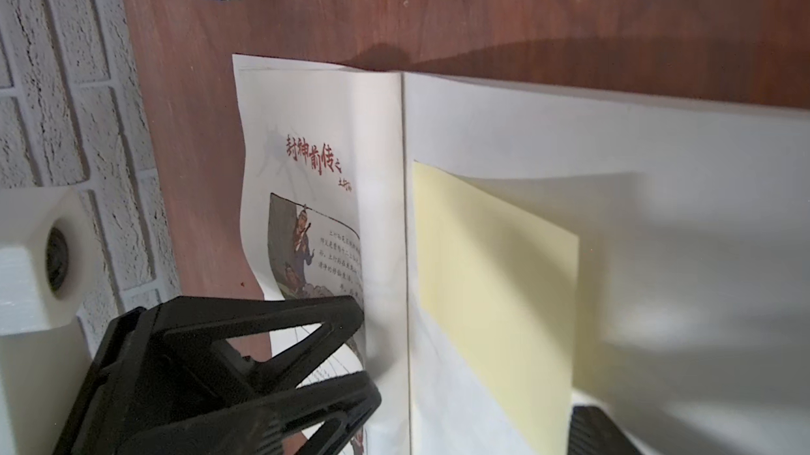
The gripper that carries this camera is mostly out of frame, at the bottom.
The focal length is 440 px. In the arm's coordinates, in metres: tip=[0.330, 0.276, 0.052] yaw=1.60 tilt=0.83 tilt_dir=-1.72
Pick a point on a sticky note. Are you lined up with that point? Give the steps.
Sticky note: at (497, 262)
Going straight down, the gripper lands at: (545, 345)
Error right in the image: about -0.017 m
Error up in the image: about 0.019 m
Image right, in the arm's axes = (cos(yaw), sin(yaw)) = (cos(1.60), sin(1.60)) = (-0.029, 1.000)
Image up, in the arm's axes = (-sin(yaw), cos(yaw)) = (-1.000, -0.029)
Move = error right * image right + error up * image up = -0.017 * (-0.029, 1.000) + 0.019 * (-1.000, -0.029) = (-0.019, -0.018) m
Target = tip + move = (0.330, 0.276) + (-0.019, -0.018) = (0.311, 0.258) m
Distance to move = sqrt((-0.019)^2 + (-0.018)^2) = 0.026 m
Lined up (within 0.02 m)? 0.026 >= 0.02, so no
